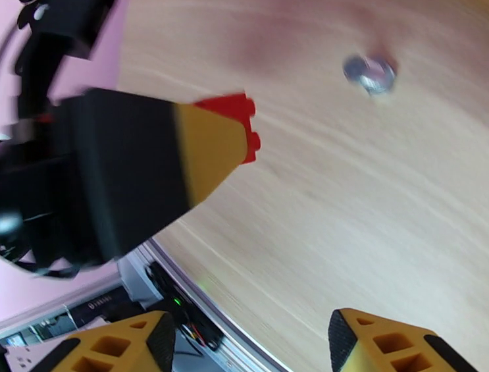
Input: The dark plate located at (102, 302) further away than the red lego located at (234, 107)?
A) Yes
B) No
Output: A
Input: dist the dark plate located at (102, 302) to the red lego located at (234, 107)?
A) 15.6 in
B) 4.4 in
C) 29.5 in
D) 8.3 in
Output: C
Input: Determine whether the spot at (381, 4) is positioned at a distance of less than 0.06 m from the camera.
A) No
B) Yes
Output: A
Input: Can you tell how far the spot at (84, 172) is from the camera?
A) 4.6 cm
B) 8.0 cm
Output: B
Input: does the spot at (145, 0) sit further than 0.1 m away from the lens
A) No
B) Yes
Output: B
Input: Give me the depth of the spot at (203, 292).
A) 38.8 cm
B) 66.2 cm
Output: A
